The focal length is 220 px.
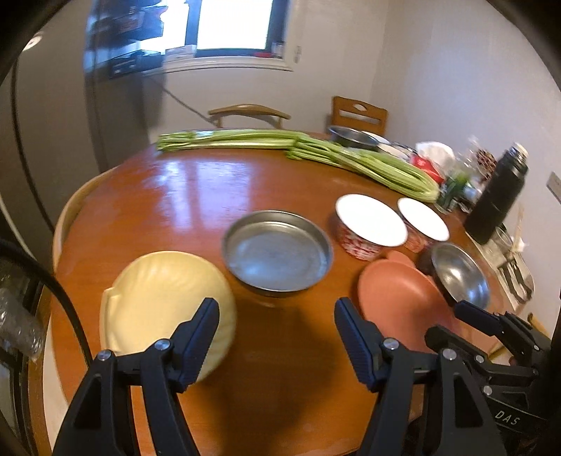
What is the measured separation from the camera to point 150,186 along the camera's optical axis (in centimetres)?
36.2

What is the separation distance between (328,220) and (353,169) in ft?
0.771

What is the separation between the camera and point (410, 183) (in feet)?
1.440

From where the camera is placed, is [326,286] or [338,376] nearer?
[338,376]

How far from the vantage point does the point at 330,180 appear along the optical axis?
0.454 m

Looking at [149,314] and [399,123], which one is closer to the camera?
[149,314]

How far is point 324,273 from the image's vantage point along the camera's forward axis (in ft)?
0.793

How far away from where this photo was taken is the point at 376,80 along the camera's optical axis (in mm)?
1085

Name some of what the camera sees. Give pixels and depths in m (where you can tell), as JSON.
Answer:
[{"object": "flat steel dish", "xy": [276, 251], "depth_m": 0.284}, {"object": "terracotta plate", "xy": [396, 298], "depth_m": 0.239}, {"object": "round wooden table", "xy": [182, 196], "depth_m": 0.349}, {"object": "steel bowl", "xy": [459, 274], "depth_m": 0.283}, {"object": "cream shell-shaped plate", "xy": [157, 298], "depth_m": 0.202}, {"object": "black thermos", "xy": [497, 196]}]

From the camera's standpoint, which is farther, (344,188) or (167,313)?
(344,188)

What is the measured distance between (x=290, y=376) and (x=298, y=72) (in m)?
1.493

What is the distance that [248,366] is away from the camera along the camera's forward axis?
178 millimetres

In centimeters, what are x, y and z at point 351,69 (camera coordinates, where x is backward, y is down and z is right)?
(-104.8, -119.9, 49.8)

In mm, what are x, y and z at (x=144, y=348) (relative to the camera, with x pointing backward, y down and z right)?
(-163, 102, -132)

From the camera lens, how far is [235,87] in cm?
103.5

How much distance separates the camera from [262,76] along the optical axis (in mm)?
1021

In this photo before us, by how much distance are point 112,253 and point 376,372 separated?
328 millimetres

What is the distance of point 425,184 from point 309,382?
0.515 m
